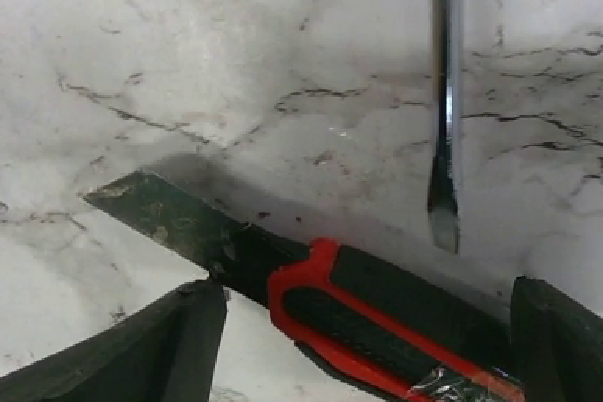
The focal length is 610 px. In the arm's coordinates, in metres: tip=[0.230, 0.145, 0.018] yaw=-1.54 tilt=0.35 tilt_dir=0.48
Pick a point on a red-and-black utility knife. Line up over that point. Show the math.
Red-and-black utility knife: pixel (385, 331)
Spot straight below the gripper: (364, 294)
Error right in the image ~ 0.007 m
Error up in the image ~ 0.000 m
Image right, in the arm's axes = (cos(yaw), sin(yaw)) = (cos(-1.54), sin(-1.54)) = (0.031, -1.000)
Image up, in the arm's axes = (-sin(yaw), cos(yaw)) = (1.000, 0.031)
Move = error right * image right + error up * image up = 0.007 * (0.031, -1.000) + 0.000 * (1.000, 0.031) = (0.000, -0.007) m
New position = tip + move = (0.230, 0.145) + (0.000, -0.007) = (0.230, 0.138) m
Length of the move = sqrt(0.000**2 + (-0.007)**2) = 0.007 m
Lined up before moving (within 0.02 m)? 0.007 < 0.02, so yes
